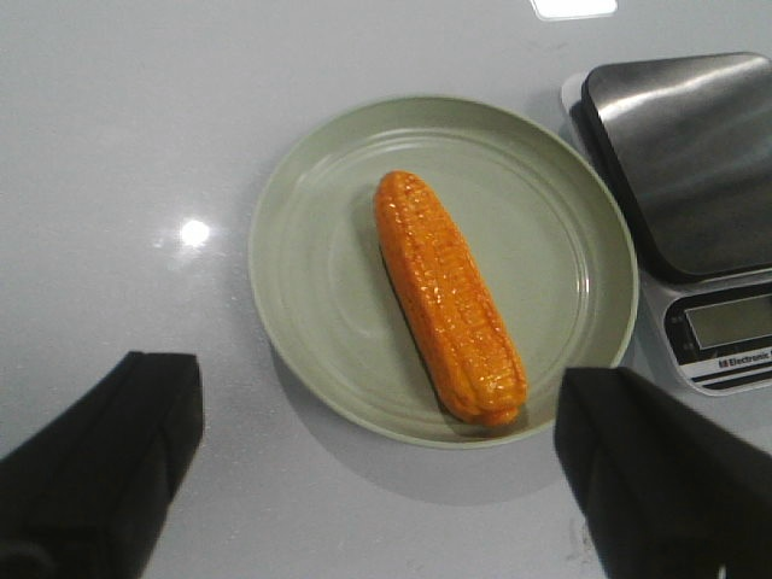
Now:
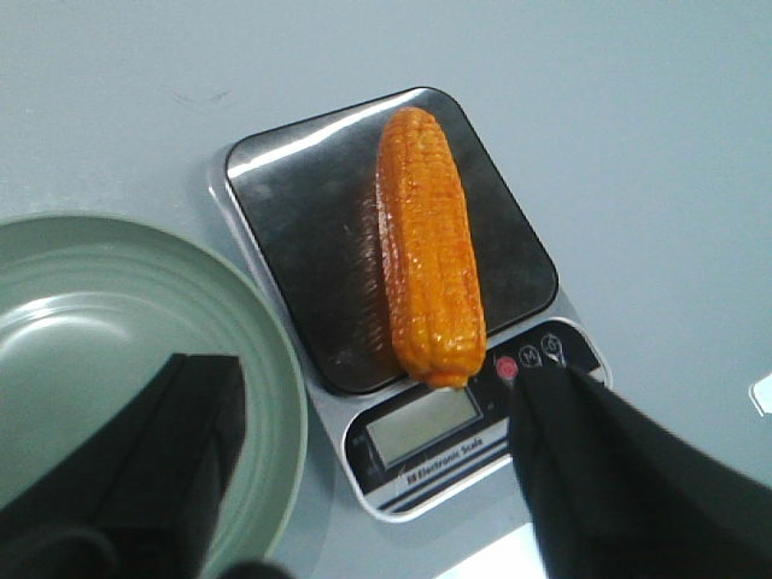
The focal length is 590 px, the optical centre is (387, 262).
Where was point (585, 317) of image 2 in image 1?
out of view
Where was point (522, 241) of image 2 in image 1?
out of view
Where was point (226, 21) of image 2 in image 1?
out of view
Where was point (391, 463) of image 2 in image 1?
[705, 346]
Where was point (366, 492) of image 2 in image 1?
[681, 363]
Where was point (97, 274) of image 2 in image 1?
[466, 151]
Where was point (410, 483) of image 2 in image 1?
[722, 367]
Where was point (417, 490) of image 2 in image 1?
[728, 374]
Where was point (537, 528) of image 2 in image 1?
on the gripper
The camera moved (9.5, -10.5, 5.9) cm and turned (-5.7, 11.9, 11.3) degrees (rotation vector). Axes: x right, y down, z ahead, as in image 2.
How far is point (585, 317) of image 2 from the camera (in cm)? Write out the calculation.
Match in image 1: out of view, so can't triangulate
Depth ≈ 34.6 cm
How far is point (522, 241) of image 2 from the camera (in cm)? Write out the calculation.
Match in image 1: out of view, so can't triangulate
Depth ≈ 31.2 cm
